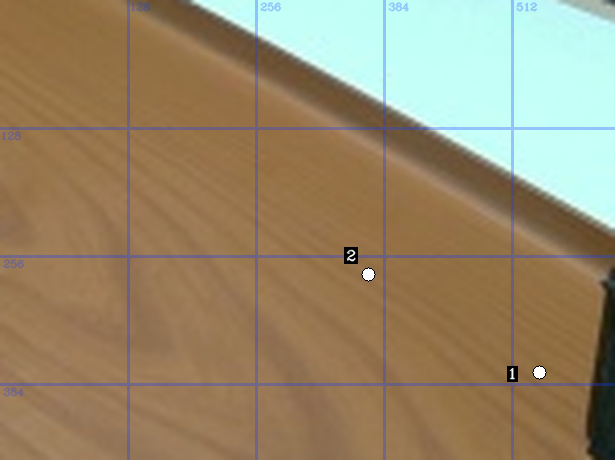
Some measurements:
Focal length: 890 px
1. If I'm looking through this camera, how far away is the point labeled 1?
23.7 centimetres
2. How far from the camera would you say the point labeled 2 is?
25.5 centimetres
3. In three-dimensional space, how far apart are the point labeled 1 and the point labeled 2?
5.3 centimetres
